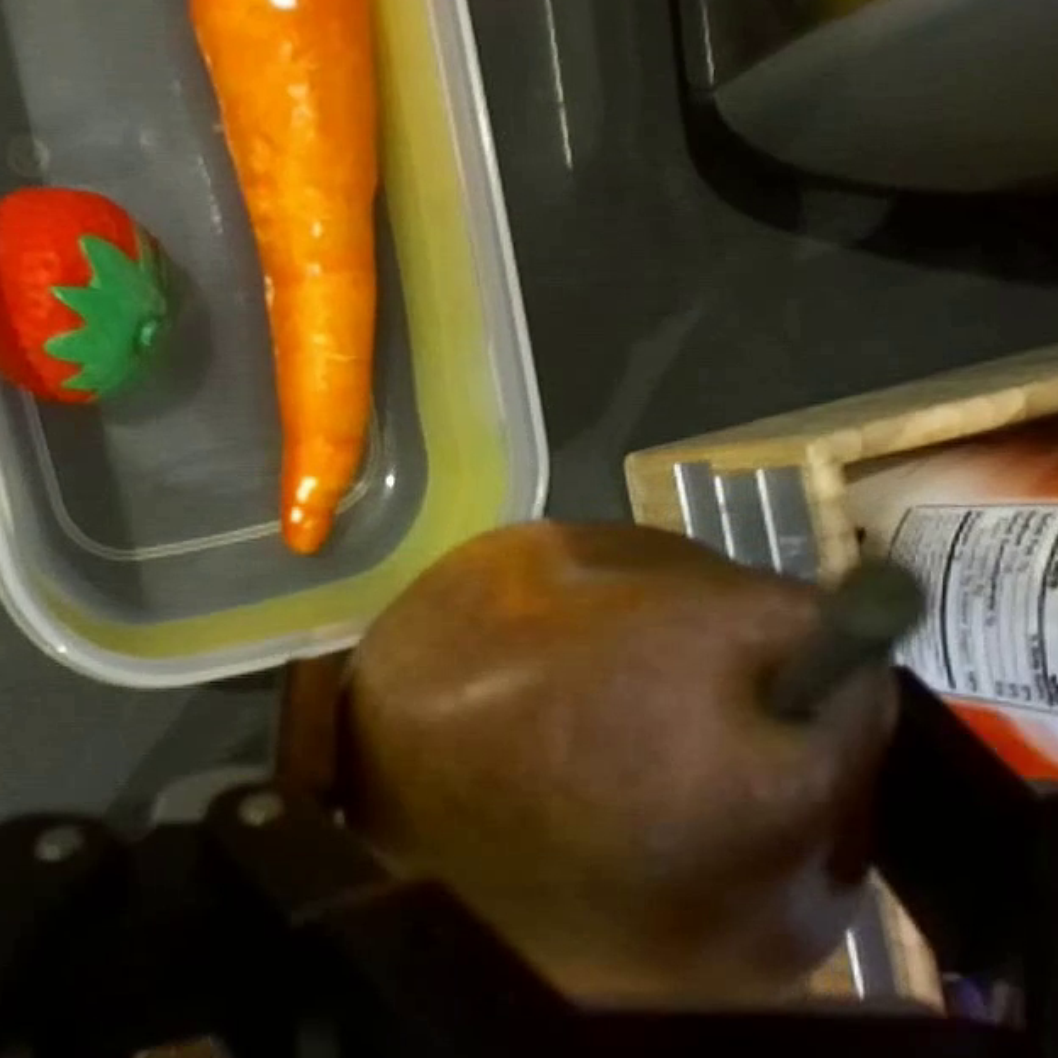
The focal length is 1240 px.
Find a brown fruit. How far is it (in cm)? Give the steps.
Location: (633, 816)
Edges: (347, 715), (865, 809)
Span in pixels = √((865 - 347)² + (809 - 715)²) = 526 px
Physical span ≈ 5.7 cm
Depth = focal length · physical span / span in pixels = 1240 · 5.7 / 526 = 13.4 cm
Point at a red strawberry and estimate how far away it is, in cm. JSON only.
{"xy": [53, 256], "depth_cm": 24.4}
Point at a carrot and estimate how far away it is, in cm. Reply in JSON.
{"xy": [285, 36], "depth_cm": 25.8}
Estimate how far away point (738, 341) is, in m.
0.340
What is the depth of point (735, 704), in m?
0.127
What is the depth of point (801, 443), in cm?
25.5
